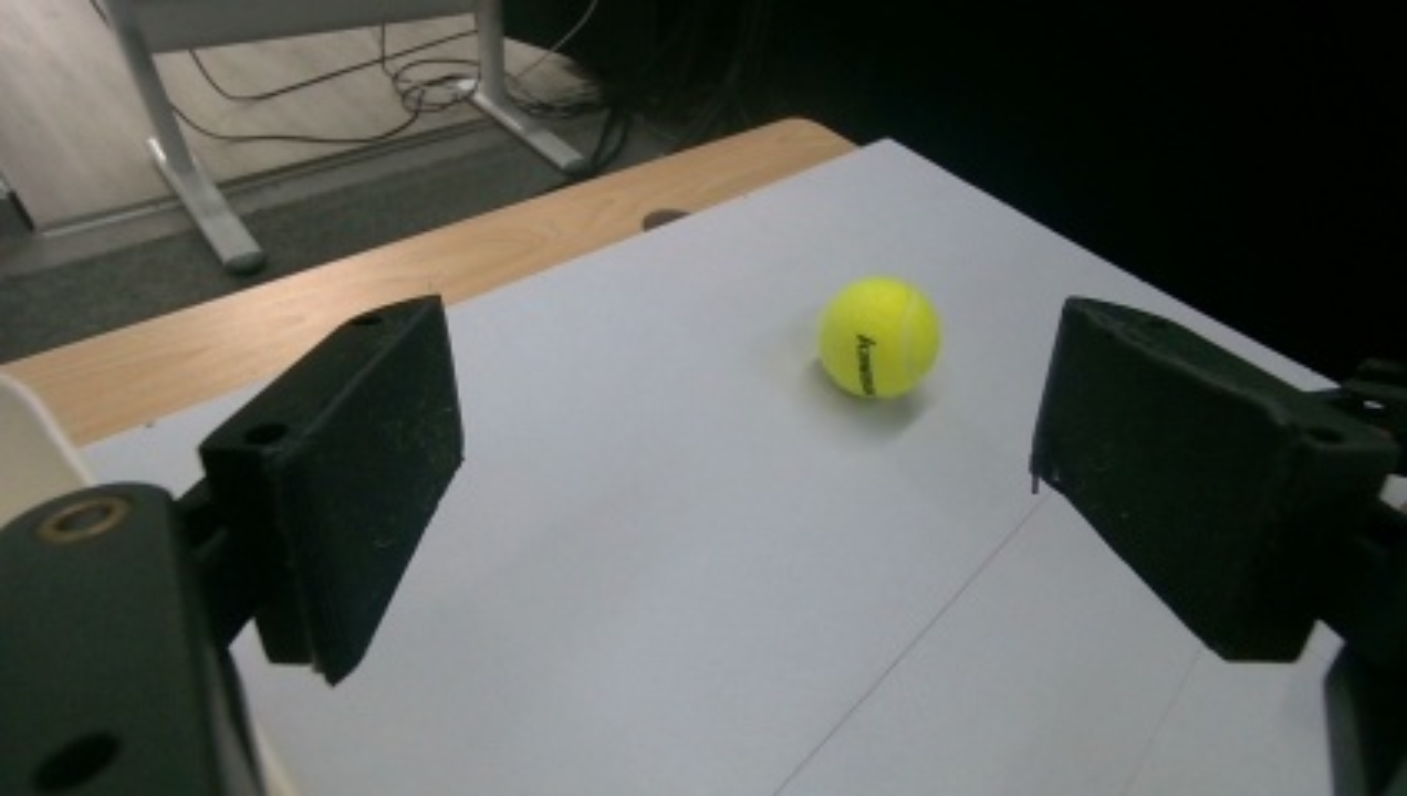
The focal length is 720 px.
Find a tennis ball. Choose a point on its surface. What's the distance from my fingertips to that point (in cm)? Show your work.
Where the fingertips would meet: pixel (734, 367), depth ≈ 10.8 cm
Tennis ball: pixel (881, 336), depth ≈ 37.2 cm
Ahead = object depth − fingertip depth = 37.2 − 10.8 = 26.4 cm
Right of the fingertips ≈ 8.7 cm
Down from the fingertips ≈ -2.7 cm
Distance = √(ahead² + right² + down²) = √(26.4² + 8.7² + (-2.7)²) = 27.9 cm
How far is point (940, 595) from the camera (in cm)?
33.0
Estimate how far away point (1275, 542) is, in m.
0.066
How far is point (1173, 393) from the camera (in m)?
0.077
